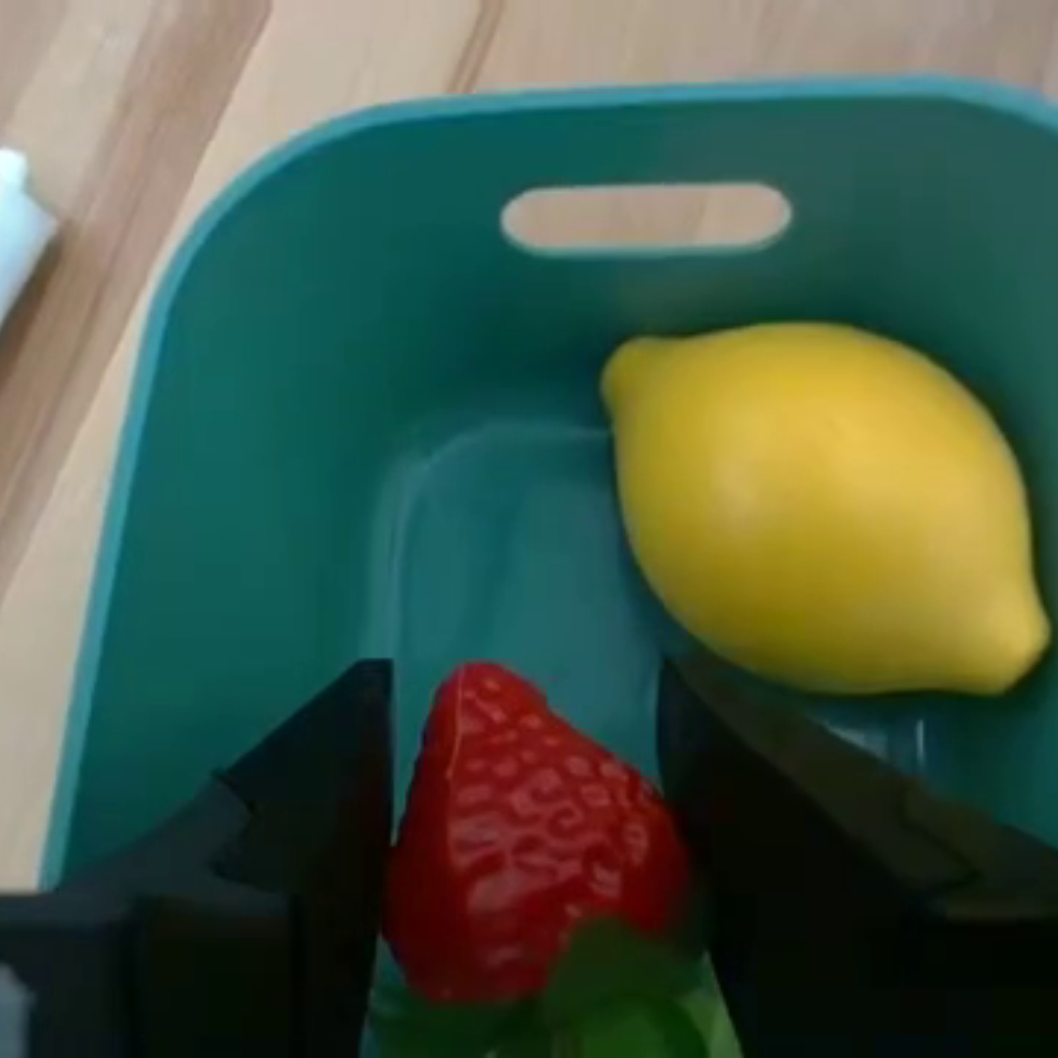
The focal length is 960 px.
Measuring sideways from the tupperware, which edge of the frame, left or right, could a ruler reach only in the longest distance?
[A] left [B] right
[B]
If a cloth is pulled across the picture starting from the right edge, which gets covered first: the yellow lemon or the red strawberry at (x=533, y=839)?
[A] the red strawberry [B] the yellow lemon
[B]
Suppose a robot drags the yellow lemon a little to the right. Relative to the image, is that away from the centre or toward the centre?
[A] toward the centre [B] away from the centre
[B]
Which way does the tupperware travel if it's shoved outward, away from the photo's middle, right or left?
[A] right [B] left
[B]
